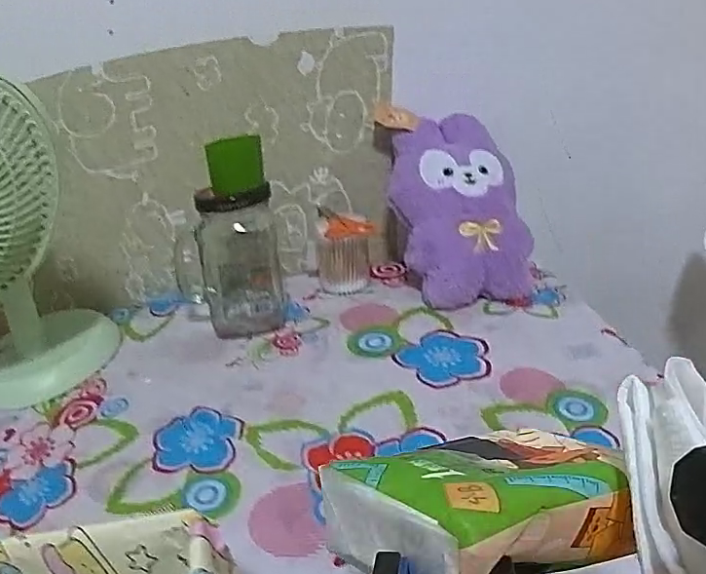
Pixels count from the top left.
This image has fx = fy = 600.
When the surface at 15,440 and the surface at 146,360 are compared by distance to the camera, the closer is the surface at 15,440.
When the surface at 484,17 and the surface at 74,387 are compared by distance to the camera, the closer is the surface at 74,387.
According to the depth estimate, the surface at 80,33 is 560 millimetres from the camera.
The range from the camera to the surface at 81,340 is 566 millimetres.
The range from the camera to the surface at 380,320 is 584 millimetres.
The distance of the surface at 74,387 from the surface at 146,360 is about 77 millimetres.
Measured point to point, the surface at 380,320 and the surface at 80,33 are 452 millimetres apart.
